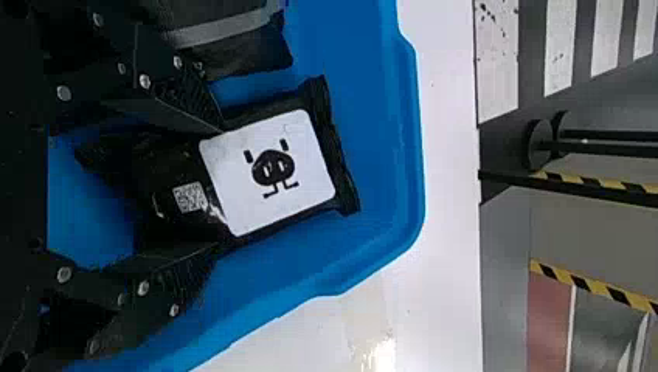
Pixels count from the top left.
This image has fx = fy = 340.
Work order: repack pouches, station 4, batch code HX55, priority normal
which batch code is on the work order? The batch code is HX55.
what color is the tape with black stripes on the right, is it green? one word Yellow
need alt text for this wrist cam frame A robot gripper reaches for a dark packet with a white label in a blue bin.
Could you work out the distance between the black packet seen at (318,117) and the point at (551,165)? 249.0 cm.
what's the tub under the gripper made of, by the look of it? Plastic, it seems
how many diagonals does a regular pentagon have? A regular pentagon has five diagonals.
